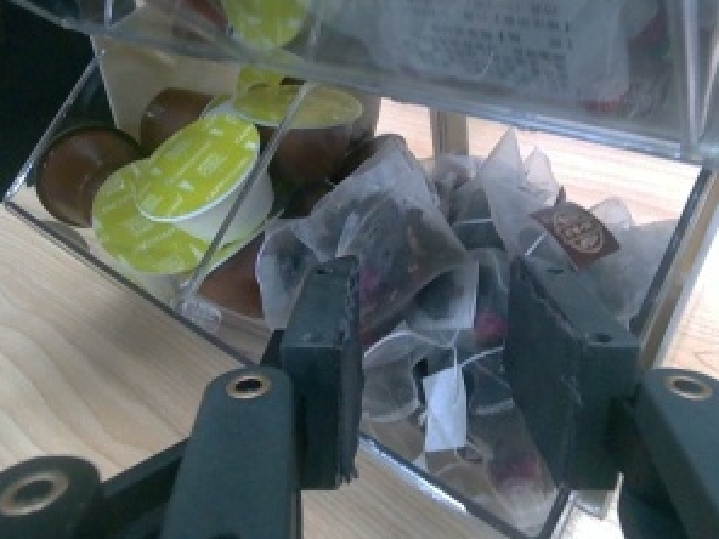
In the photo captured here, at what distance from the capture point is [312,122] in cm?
19.4

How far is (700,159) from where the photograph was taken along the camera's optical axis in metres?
0.105

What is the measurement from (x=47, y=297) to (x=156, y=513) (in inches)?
11.69

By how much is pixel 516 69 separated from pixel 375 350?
7.8cm

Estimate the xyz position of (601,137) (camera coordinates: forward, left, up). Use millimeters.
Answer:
(113, -53, 29)

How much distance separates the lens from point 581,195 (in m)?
0.286

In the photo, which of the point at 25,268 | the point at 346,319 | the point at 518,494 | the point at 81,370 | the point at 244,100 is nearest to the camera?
the point at 346,319

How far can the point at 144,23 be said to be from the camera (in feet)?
0.711

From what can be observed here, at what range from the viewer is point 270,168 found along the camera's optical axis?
0.639ft

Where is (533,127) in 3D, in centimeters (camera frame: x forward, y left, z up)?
(12.2, -4.1, 3.4)

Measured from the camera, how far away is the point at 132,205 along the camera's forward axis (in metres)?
0.217

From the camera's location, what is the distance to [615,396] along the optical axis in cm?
7.2

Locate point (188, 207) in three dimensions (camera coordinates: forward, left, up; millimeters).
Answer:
(191, 60, 22)

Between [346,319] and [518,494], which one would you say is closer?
[346,319]

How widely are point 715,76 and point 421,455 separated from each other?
103 millimetres

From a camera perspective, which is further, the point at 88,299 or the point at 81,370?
the point at 88,299

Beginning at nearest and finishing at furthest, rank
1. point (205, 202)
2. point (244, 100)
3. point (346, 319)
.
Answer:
point (346, 319) < point (205, 202) < point (244, 100)

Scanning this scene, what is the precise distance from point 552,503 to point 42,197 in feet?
0.793

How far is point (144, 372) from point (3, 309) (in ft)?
0.389

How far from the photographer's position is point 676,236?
4.43 inches

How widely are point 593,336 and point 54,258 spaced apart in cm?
35.1

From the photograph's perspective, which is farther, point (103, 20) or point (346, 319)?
point (103, 20)

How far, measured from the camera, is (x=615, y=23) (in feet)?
0.290
